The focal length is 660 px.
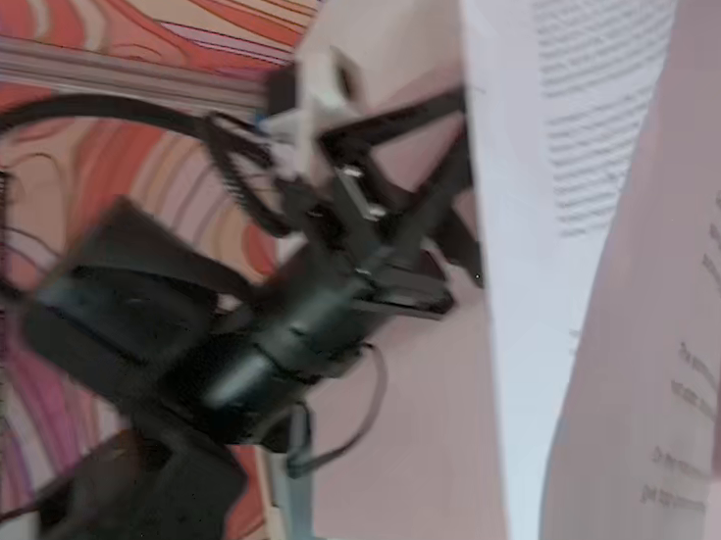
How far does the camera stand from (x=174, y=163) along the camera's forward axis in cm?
90.6

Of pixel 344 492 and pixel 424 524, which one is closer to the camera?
pixel 424 524

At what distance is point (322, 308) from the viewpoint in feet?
1.05

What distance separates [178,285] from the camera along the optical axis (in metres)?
0.33

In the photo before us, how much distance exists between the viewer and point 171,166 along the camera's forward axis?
906 mm

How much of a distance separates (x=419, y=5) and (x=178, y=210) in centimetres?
46.0

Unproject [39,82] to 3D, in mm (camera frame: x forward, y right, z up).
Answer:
(874, -353, 208)

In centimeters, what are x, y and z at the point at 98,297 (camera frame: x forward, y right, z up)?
(31.8, -10.4, -0.9)

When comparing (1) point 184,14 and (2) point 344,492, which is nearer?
(2) point 344,492

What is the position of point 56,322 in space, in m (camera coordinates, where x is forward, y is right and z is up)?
(0.317, -0.118, -0.019)

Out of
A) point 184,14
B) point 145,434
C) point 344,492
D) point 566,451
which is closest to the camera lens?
point 566,451

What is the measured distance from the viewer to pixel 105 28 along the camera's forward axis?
84.7cm

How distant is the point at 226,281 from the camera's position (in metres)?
0.34

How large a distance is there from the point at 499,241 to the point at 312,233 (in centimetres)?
8.0

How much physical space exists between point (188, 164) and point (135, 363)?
618 mm

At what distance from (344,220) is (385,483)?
333 mm

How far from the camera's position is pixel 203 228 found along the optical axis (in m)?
0.90

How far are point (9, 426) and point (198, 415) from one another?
49.7 cm

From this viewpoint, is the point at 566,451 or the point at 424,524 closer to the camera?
the point at 566,451

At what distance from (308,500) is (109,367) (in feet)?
1.30

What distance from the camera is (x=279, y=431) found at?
14.72 inches

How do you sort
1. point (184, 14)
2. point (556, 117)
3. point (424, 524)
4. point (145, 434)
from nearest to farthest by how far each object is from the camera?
point (556, 117) < point (145, 434) < point (424, 524) < point (184, 14)

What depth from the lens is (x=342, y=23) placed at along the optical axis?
2.276 ft
